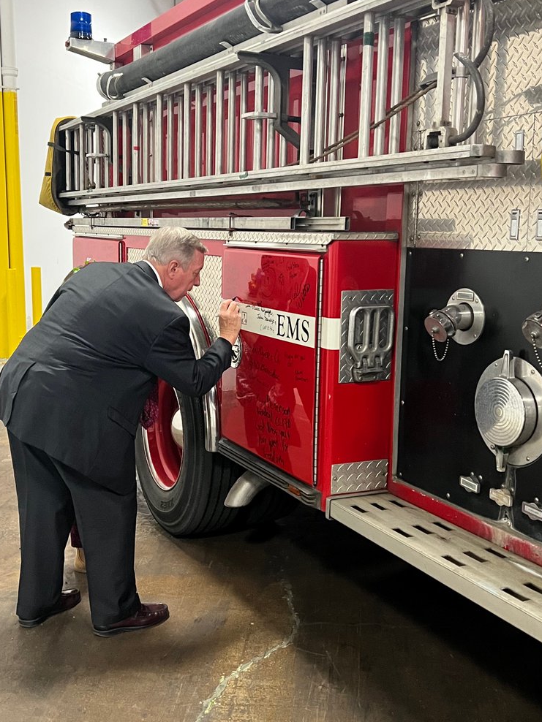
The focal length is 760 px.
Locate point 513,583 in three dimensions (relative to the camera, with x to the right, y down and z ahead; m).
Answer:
(0.60, 0.55, 1.91)

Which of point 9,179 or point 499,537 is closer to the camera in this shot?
point 499,537

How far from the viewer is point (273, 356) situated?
2.76 meters

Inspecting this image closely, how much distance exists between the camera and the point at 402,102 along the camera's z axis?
2212mm

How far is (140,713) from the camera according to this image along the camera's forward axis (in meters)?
2.42

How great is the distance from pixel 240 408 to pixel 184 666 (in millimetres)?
978

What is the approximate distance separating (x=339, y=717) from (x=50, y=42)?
9.11 metres

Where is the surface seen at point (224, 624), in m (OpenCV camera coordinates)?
(-0.18, 1.02, 2.96)

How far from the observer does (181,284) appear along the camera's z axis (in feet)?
9.50

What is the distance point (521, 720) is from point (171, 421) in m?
2.16

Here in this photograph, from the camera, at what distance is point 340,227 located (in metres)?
2.51

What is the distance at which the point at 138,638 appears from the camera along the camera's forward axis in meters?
2.88

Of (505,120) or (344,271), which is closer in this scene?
(505,120)

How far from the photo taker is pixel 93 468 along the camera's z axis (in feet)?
8.90

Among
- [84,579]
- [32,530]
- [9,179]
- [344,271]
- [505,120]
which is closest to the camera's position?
[505,120]

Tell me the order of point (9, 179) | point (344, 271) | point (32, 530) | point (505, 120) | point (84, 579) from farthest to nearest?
point (9, 179)
point (84, 579)
point (32, 530)
point (344, 271)
point (505, 120)

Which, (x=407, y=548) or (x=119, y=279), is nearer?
(x=407, y=548)

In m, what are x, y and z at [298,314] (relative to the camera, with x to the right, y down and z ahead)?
(0.09, -0.16, 2.58)

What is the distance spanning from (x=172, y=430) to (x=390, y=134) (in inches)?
75.6

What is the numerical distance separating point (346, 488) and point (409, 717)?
2.38ft

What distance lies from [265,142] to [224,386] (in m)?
1.02

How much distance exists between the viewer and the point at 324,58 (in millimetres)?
2447

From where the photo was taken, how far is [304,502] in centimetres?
262
